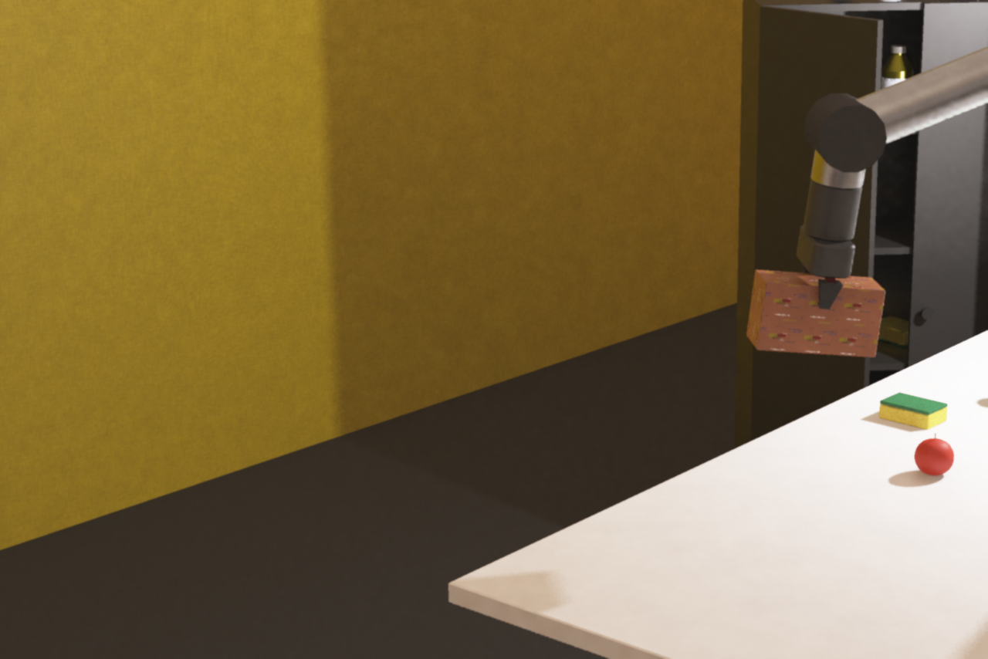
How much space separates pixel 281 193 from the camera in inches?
198.93

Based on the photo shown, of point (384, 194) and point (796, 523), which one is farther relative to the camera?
point (384, 194)

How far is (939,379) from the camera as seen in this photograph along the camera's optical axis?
11.130ft

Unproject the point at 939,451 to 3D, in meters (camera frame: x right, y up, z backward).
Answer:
(0.672, -0.183, -2.908)

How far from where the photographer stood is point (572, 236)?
5.933 metres

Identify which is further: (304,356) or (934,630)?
(304,356)

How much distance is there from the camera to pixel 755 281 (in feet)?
9.053

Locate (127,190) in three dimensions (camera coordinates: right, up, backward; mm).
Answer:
(-891, 339, -4696)

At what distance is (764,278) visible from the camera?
2716 millimetres

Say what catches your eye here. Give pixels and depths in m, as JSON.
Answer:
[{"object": "box", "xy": [810, 326], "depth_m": 2.722}]

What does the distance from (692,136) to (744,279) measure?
2086 millimetres

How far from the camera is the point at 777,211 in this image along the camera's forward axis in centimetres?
399.6

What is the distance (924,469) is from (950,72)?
2.082 feet

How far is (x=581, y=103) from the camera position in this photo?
5.851 metres

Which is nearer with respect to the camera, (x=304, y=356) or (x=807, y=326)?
(x=807, y=326)

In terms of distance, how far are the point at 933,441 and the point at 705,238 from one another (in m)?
3.536

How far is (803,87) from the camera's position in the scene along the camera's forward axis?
3.873m

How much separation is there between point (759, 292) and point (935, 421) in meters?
0.579
